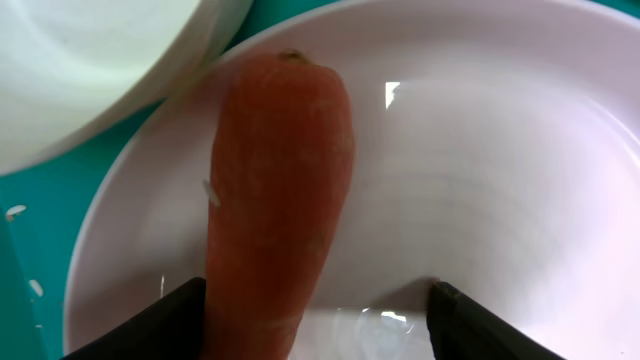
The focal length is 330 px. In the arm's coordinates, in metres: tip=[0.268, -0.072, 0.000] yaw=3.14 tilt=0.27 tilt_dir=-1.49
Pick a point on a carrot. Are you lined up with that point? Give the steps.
Carrot: pixel (283, 144)
Where the gripper would land: (318, 290)
Error right in the image ≈ -0.006 m
Error up in the image ≈ 0.046 m
Image right, in the arm's axes = (cos(yaw), sin(yaw)) = (cos(3.14), sin(3.14)) = (-1.000, 0.002)
Image up, in the arm's axes = (-sin(yaw), cos(yaw)) = (-0.002, -1.000)
Move = error right · image right + error up · image up = -0.006 · (-1.000, 0.002) + 0.046 · (-0.002, -1.000) = (0.006, -0.046) m
Goal = tip + move = (0.268, -0.072) + (0.006, -0.046) = (0.274, -0.118) m
Distance to move = √(0.006² + (-0.046)²) = 0.046 m
Lined up (within 0.02 m)? 0.046 ≥ 0.02, so no
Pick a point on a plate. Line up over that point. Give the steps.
Plate: pixel (492, 206)
Where the gripper would land: (318, 290)
Error right in the image ≈ 0.050 m
Error up in the image ≈ 0.027 m
Image right, in the arm's axes = (cos(yaw), sin(yaw)) = (cos(3.14), sin(3.14)) = (-1.000, 0.002)
Image up, in the arm's axes = (-sin(yaw), cos(yaw)) = (-0.002, -1.000)
Move = error right · image right + error up · image up = 0.050 · (-1.000, 0.002) + 0.027 · (-0.002, -1.000) = (-0.050, -0.027) m
Goal = tip + move = (0.268, -0.072) + (-0.050, -0.027) = (0.218, -0.099) m
Distance to move = √((-0.050)² + (-0.027)²) = 0.057 m
Lined up to begin with (within 0.02 m)? 0.057 ≥ 0.02, so no
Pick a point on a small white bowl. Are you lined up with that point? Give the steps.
Small white bowl: pixel (98, 55)
Where the gripper would land: (318, 290)
Error right in the image ≈ -0.059 m
Error up in the image ≈ 0.068 m
Image right, in the arm's axes = (cos(yaw), sin(yaw)) = (cos(3.14), sin(3.14)) = (-1.000, 0.002)
Image up, in the arm's axes = (-sin(yaw), cos(yaw)) = (-0.002, -1.000)
Move = error right · image right + error up · image up = -0.059 · (-1.000, 0.002) + 0.068 · (-0.002, -1.000) = (0.059, -0.068) m
Goal = tip + move = (0.268, -0.072) + (0.059, -0.068) = (0.327, -0.140) m
Distance to move = √(0.059² + (-0.068)²) = 0.090 m
Lined up (within 0.02 m)? 0.090 ≥ 0.02, so no
